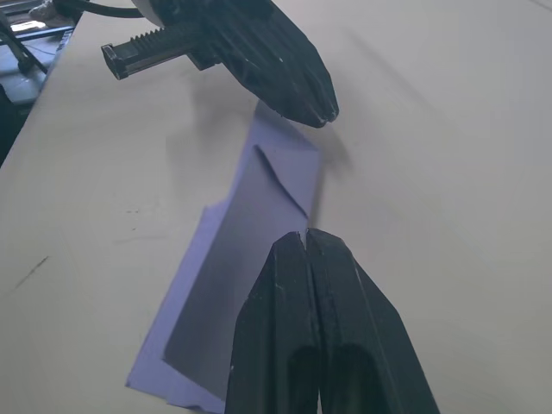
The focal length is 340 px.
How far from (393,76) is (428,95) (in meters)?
0.03

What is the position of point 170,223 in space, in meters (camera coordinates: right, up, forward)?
(-0.051, -0.009, 0.161)

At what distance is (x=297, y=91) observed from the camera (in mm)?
133

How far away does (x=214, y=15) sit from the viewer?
14.1 cm

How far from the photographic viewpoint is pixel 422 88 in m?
0.21

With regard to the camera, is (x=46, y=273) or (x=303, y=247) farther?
(x=46, y=273)

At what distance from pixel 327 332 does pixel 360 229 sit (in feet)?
0.30

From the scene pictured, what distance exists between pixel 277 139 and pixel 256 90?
3.2 centimetres

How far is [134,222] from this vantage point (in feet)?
0.54

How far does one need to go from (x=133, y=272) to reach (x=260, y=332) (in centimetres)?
10.5

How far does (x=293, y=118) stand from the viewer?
143 millimetres

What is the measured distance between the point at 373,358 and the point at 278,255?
0.03 meters

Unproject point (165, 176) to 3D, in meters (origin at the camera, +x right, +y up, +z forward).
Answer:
(-0.060, 0.015, 0.182)

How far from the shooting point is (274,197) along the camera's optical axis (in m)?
0.14

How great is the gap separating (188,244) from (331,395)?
104 millimetres

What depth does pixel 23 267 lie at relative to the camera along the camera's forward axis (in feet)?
0.50

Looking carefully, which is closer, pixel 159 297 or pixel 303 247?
pixel 303 247

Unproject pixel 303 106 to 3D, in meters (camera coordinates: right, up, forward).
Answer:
(0.011, 0.039, 0.135)

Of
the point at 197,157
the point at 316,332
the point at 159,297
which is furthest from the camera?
the point at 197,157

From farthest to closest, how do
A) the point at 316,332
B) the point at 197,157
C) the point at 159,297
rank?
the point at 197,157
the point at 159,297
the point at 316,332

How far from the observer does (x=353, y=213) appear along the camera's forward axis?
153 millimetres

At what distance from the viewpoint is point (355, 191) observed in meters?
0.16

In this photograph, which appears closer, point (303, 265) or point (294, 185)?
point (303, 265)
